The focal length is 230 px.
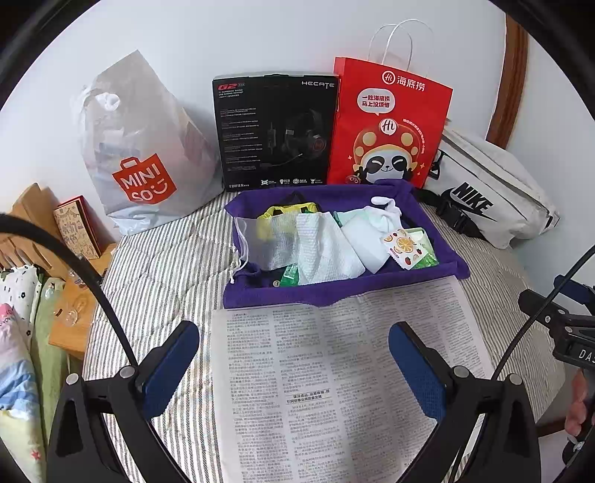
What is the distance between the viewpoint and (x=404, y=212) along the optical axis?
40.6cm

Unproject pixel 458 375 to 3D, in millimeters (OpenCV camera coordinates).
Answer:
(61, 44, 60)

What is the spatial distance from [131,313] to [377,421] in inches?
13.91

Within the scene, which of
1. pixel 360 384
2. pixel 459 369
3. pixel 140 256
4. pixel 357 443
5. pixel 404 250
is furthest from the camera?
pixel 140 256

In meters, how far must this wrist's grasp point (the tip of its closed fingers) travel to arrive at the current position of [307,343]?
0.142

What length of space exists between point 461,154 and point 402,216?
8.14 inches

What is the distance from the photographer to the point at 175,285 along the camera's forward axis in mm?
303

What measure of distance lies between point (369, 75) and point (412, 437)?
0.516 metres

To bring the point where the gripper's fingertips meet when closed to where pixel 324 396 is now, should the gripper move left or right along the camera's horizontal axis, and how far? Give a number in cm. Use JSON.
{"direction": "right", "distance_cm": 3.4}

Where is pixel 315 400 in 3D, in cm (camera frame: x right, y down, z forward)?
(2.3, 15.4, 21.1)

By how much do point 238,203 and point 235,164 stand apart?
9.3 centimetres

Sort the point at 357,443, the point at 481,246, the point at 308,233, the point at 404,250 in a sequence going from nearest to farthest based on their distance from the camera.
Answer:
the point at 357,443 < the point at 308,233 < the point at 404,250 < the point at 481,246

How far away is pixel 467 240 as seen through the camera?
1.266 ft

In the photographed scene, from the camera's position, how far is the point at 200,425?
184 millimetres

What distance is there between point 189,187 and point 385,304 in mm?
364

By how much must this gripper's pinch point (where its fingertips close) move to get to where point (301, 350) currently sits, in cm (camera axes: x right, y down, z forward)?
(0.9, 7.3, 11.9)

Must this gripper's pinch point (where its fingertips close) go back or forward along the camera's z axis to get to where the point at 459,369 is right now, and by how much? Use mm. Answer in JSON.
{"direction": "back", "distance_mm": 67}

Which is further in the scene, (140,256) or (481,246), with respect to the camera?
(481,246)

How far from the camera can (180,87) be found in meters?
0.305

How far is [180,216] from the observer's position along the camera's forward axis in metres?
0.389

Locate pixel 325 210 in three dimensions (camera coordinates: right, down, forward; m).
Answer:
(0.056, -0.084, 0.401)

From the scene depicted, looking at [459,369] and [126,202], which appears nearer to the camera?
[459,369]

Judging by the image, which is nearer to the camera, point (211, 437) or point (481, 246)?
point (211, 437)

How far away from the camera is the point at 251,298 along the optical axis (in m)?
0.263

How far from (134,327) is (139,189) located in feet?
0.684

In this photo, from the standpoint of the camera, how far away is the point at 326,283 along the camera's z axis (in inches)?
10.61

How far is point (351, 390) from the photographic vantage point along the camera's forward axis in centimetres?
21.8
